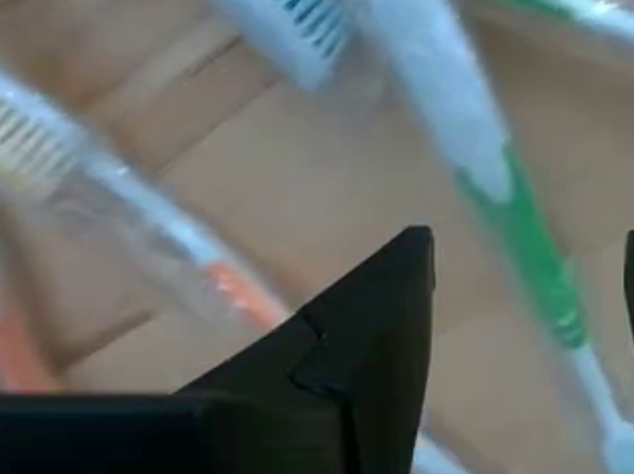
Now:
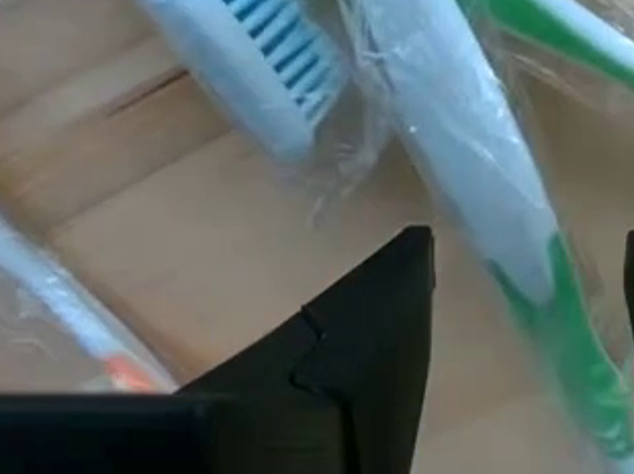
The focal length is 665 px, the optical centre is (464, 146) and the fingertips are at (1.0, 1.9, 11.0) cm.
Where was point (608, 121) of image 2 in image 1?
[552, 48]
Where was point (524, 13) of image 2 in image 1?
out of view
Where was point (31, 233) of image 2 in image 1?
[147, 172]
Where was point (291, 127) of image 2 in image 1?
[313, 68]
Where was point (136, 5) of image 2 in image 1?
out of view
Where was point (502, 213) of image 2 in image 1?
[463, 128]
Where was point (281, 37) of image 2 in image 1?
out of view
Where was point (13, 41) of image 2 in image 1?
[120, 27]
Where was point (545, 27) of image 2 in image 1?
out of view
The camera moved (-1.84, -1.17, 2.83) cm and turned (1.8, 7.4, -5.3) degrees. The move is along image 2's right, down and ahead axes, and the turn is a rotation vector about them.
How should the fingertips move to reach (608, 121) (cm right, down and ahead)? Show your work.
Same point in image 1: (552, 48)
Lens distortion: small
Without the rotation = (552, 48) rotated by (-1.8, -7.4, 5.3) degrees = (473, 75)
Shift in x = 473 − 608 = -135 px
Pixels from centre = 473 − 464 = 9 px
Depth = (focal length × move right − pixels from centre × move ahead) ÷ shift = (665 × (-1.84) − 9 × 2.83) ÷ (-135) = (-1223.6 − 25.47) ÷ (-135) = -1249.07 ÷ (-135) = 9.3 cm
Right of the camera = (x − centre x) × depth ÷ focal length = (608 − 464) × 9.3 ÷ 665 = 2.0 cm
Down from the camera = (y − centre y) × depth ÷ focal length = (121 − 146) × 9.3 ÷ 665 = -0.3 cm
From the fingertips = (right, down, depth) − fingertips = (2.0, -0.3, 9.3) − (1.0, 1.9, 11.0) = (1.0, -2.2, -1.7) cm
Is that point where the fingertips would close? no
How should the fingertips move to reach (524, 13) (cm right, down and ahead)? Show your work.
Same point in image 1: out of view, so can't triangulate
Depth ≈ 9.0 cm
Right of the camera = (x − centre x) × depth ÷ focal length = (524 − 464) × 9.0 ÷ 665 = 0.8 cm
Down from the camera = (y − centre y) × depth ÷ focal length = (13 − 146) × 9.0 ÷ 665 = -1.8 cm
From the fingertips = (right, down, depth) − fingertips = (0.8, -1.8, 9.0) − (1.0, 1.9, 11.0) = (-0.2, -3.7, -2.0) cm
Is that point where the fingertips would close? no
